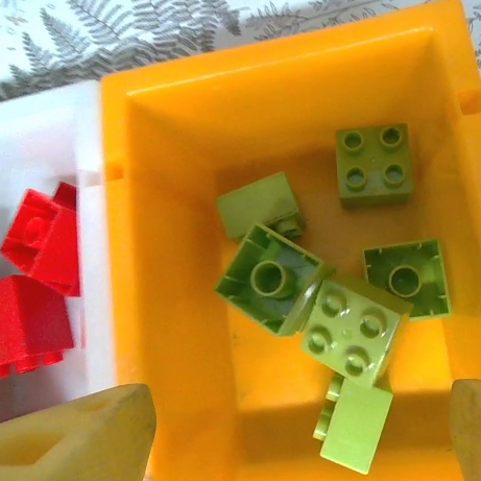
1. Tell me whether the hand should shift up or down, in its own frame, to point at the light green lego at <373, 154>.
up
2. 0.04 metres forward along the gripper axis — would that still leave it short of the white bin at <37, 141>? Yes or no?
yes
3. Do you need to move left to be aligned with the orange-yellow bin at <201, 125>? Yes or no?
yes
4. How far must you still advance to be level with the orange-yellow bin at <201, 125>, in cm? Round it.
9 centimetres
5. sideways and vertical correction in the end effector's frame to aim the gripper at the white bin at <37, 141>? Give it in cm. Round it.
10 centimetres to the left and 4 centimetres up
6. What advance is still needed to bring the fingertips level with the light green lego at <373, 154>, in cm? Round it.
10 centimetres
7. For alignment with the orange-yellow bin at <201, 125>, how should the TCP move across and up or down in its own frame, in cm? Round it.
4 centimetres to the left and 5 centimetres up
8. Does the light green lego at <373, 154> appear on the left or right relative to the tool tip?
right
